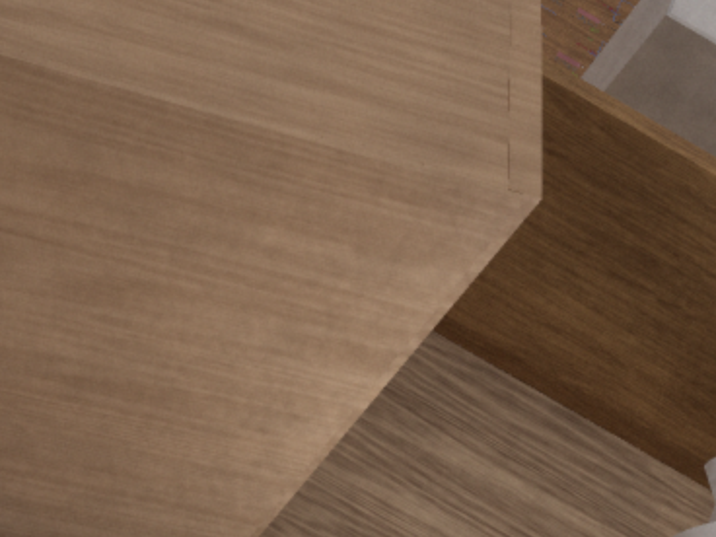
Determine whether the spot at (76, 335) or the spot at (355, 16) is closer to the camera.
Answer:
spot at (355, 16)
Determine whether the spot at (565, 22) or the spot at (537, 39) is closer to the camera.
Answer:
spot at (537, 39)
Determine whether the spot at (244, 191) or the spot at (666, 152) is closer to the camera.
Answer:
spot at (244, 191)
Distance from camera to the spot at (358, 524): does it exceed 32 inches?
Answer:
yes
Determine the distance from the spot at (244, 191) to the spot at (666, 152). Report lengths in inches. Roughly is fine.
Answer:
24
